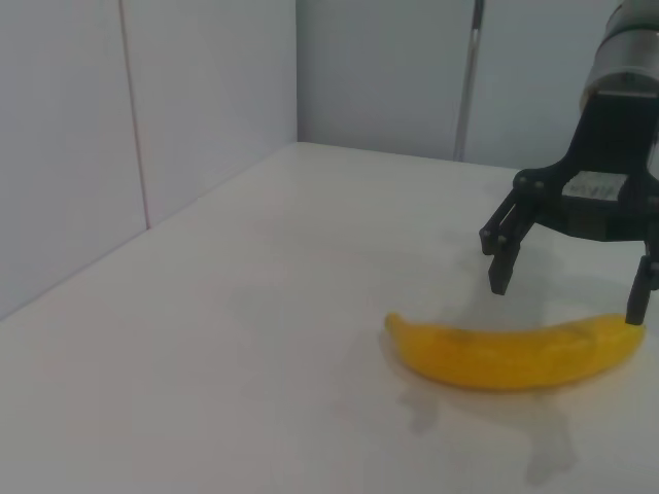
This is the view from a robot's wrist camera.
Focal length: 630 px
Can you tell how far the surface at x=524, y=359 is from the camera?
Options: 796 mm | 209 mm | 408 mm | 1555 mm
408 mm
Would the surface at x=439, y=469 be more than 700 mm from the camera in this shot?
Options: No | Yes
No
The surface at x=215, y=27 is how far from the camera?
Options: 944 mm | 1326 mm | 671 mm | 478 mm
671 mm
Does the gap between the lens and the surface at x=597, y=454 exceed 200 mm?
Options: Yes | No
Yes
How far is the surface at x=583, y=16 from where the picture was taken?
Options: 347 mm | 744 mm
744 mm
What depth does the camera see the surface at x=177, y=145 at?
Options: 1253 mm | 645 mm
645 mm
